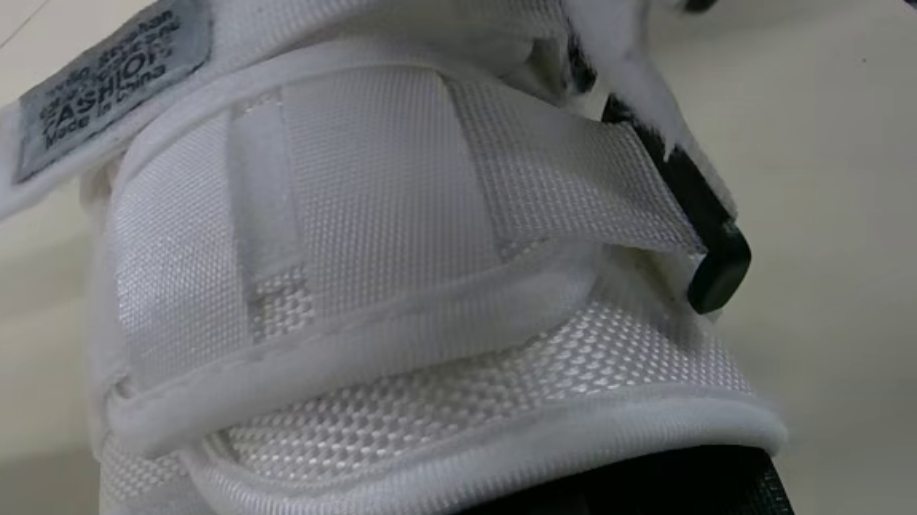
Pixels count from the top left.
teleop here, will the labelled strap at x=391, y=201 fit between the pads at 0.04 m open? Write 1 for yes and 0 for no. 1
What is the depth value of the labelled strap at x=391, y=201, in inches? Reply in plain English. The labelled strap at x=391, y=201 lies at roughly 2.5 in from the camera.
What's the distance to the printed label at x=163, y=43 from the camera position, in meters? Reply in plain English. From where the picture was taken, the printed label at x=163, y=43 is about 0.084 m away.
